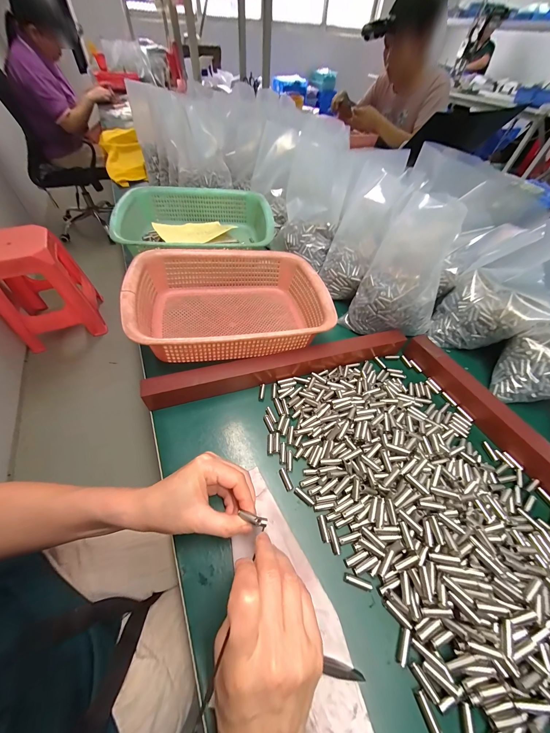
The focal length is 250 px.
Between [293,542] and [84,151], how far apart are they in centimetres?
213.2

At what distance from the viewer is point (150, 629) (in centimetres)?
33.2

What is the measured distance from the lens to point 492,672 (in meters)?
0.208

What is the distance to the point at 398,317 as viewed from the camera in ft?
1.316

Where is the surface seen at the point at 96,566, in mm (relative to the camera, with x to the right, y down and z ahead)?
(-230, 258, 328)

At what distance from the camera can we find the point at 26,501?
0.244m

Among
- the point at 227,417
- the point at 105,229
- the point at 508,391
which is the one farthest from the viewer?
the point at 105,229

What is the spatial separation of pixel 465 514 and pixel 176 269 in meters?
0.519

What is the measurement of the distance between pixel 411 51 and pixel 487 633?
5.118 feet

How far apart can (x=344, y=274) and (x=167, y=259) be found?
1.016 ft

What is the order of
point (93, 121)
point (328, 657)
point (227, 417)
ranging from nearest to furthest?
1. point (328, 657)
2. point (227, 417)
3. point (93, 121)

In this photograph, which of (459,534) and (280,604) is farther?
(459,534)

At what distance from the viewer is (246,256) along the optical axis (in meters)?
0.466

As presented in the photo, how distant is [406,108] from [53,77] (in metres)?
1.535

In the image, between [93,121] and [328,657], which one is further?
[93,121]

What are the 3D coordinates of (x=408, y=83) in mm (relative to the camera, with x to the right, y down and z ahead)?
(529, -1123, 1009)

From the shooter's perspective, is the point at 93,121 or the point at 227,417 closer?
the point at 227,417

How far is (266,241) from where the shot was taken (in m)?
0.480

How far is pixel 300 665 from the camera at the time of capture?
0.499 feet

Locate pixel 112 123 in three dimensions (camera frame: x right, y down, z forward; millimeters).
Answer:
(-730, -1094, 1143)

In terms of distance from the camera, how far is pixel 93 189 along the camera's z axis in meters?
1.696

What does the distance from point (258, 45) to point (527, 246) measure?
1.610m

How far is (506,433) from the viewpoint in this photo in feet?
1.112
